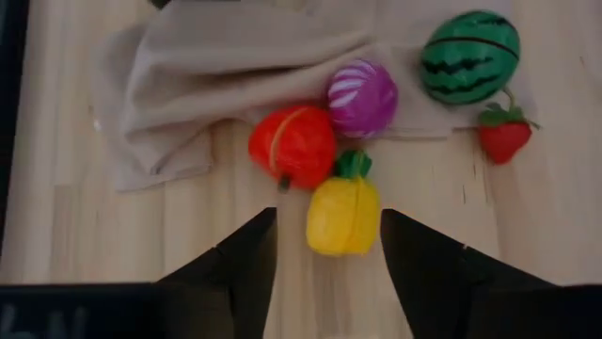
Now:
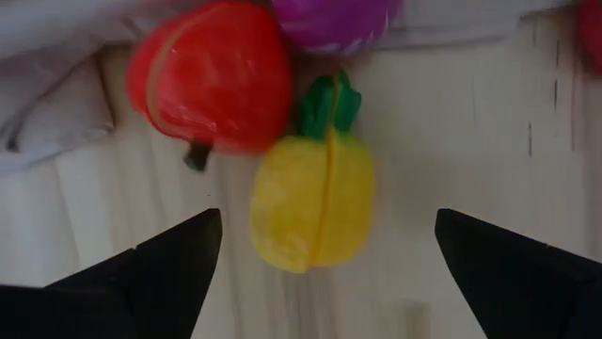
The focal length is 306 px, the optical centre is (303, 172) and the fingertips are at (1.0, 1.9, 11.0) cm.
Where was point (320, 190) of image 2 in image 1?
[353, 205]
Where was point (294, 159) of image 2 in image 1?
[339, 188]
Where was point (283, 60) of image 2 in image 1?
[332, 138]
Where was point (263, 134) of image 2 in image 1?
[320, 175]
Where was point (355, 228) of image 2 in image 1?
[370, 229]
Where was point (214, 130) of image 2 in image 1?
[299, 169]
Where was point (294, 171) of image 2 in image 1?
[338, 195]
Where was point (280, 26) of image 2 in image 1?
[333, 121]
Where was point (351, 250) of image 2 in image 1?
[368, 241]
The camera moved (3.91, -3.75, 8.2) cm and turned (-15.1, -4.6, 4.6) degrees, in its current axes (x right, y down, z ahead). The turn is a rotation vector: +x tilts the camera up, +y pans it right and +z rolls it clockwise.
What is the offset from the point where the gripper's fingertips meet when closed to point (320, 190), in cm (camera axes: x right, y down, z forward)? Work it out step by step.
In image 1: (353, 205)
Lens distortion: small
Without the rotation = (353, 205) rotated by (15.1, 4.6, -4.6) degrees = (379, 118)
Parallax in y = 118 - 190 = -72 px
Pixels from centre = 118 - 172 = -54 px
Depth = (focal length × move down - pixels from centre × move ahead) / parallax = (306 × (-3.75) - (-54) × 8.2) / (-72) = (-1147.5 - (-442.8)) / (-72) = -704.7 / (-72) = 9.8 cm
Right of the camera = (x - centre x) × depth / focal length = (320 - 303) × 9.8 / 306 = 0.5 cm
Down from the camera = (y - centre y) × depth / focal length = (190 - 172) × 9.8 / 306 = 0.6 cm
Offset = (right, down, depth) - fingertips = (0.5, 0.6, 9.8) - (1.0, 1.9, 11.0) = (-0.5, -1.3, -1.2) cm
Would closing now pinch that exact spot? maybe
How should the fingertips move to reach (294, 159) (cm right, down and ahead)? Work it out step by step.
In image 1: (339, 188)
Lens distortion: small
Without the rotation = (339, 188) rotated by (15.1, 4.6, -4.6) degrees = (363, 102)
Parallax in x = 363 - 294 = 69 px
Pixels from centre = 363 - 303 = 60 px
Depth = (focal length × move right - pixels from centre × move ahead) / parallax = (306 × 3.91 - 60 × 8.2) / 69 = (1196.46 - 492) / 69 = 704.46 / 69 = 10.2 cm
Right of the camera = (x - centre x) × depth / focal length = (294 - 303) × 10.2 / 306 = -0.3 cm
Down from the camera = (y - centre y) × depth / focal length = (159 - 172) × 10.2 / 306 = -0.4 cm
Offset = (right, down, depth) - fingertips = (-0.3, -0.4, 10.2) - (1.0, 1.9, 11.0) = (-1.3, -2.3, -0.8) cm
Would closing now pinch that exact spot? no
